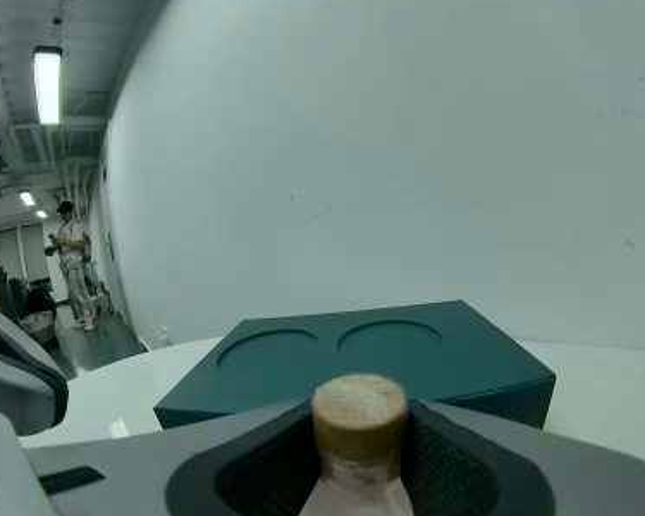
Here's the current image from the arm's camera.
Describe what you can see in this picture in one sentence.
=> A bottle with a wooden-looking stopper is close to the camera, with a dark teal box with two round recesses behind it on a white table, and a person in a cap stands in the background on the left.
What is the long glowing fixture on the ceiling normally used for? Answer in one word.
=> Lighting
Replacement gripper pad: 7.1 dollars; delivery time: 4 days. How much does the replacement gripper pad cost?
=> 7.1 dollars
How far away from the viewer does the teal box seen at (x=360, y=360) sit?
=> The range from the camera to the teal box seen at (x=360, y=360) is 16.5cm.
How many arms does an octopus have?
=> Eight arms
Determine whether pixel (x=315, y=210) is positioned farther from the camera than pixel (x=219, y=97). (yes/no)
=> no
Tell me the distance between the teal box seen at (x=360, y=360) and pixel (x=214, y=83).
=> As the crow flies, the teal box seen at (x=360, y=360) to pixel (x=214, y=83) is 82.4cm.
